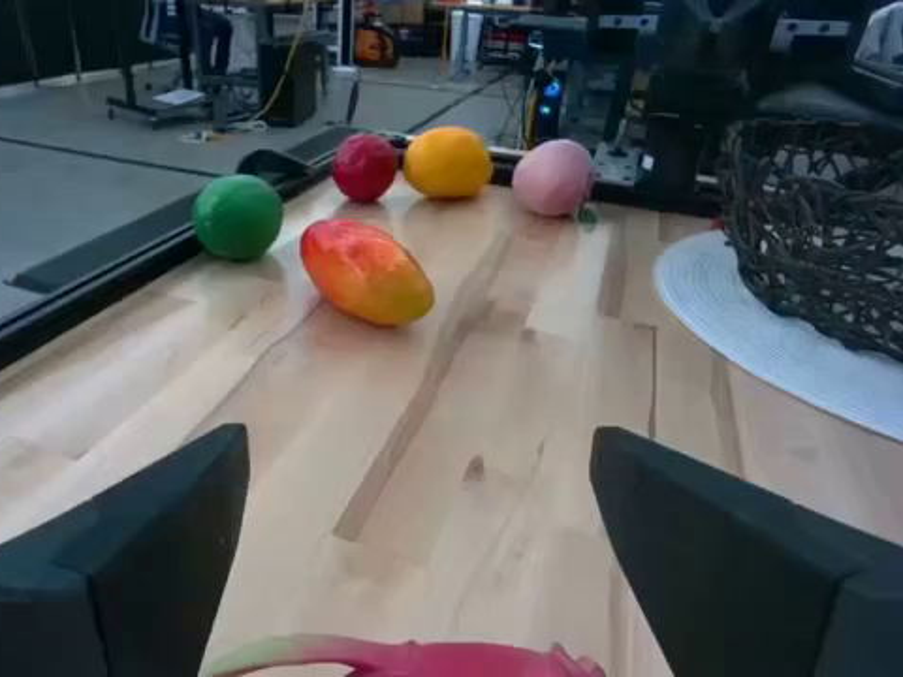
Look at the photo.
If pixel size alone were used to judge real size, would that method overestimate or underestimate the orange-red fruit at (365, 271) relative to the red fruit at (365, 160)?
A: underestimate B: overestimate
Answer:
B: overestimate
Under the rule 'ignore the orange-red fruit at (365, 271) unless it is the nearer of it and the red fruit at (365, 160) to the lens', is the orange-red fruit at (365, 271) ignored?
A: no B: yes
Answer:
A: no
